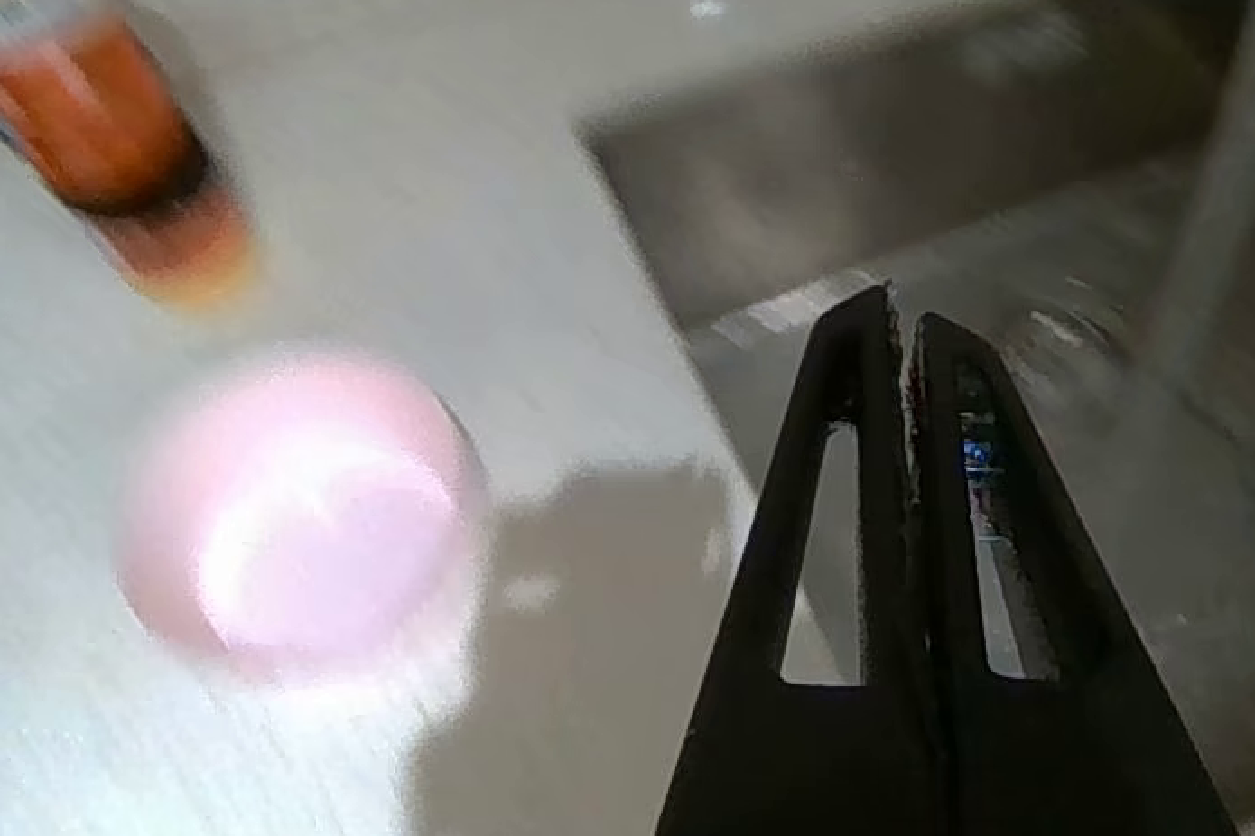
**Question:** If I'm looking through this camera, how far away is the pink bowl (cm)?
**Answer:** Its depth is about 45.9 centimeters.

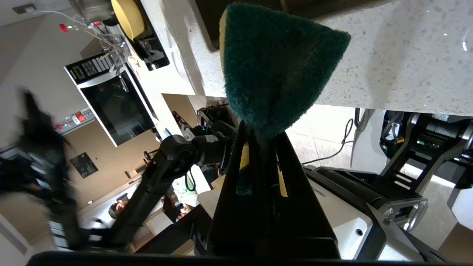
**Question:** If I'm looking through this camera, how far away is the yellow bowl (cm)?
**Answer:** Its depth is about 66.6 centimeters.

